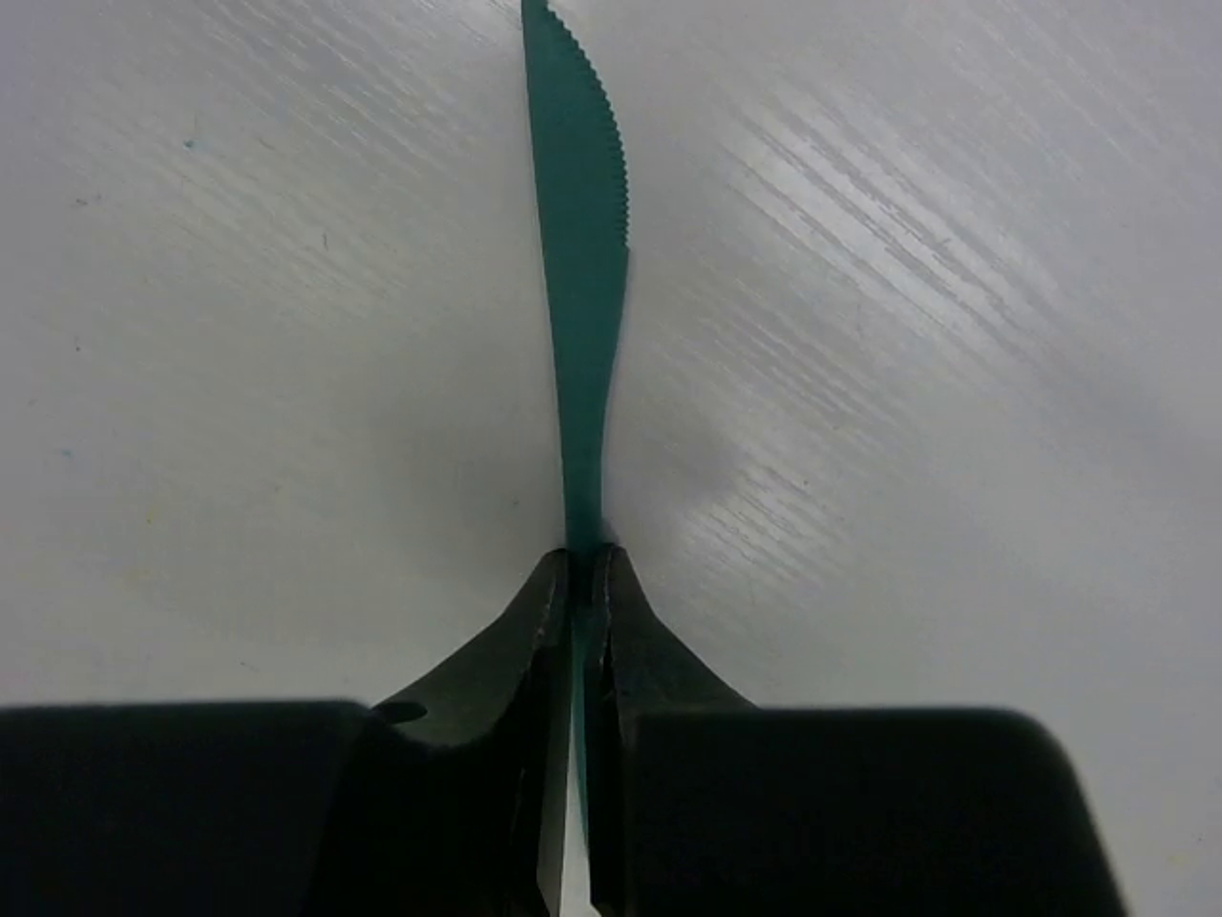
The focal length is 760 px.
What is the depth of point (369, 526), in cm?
14.6
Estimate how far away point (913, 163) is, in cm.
11.7
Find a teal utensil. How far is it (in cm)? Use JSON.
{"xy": [575, 134], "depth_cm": 11.4}
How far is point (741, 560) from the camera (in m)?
0.150
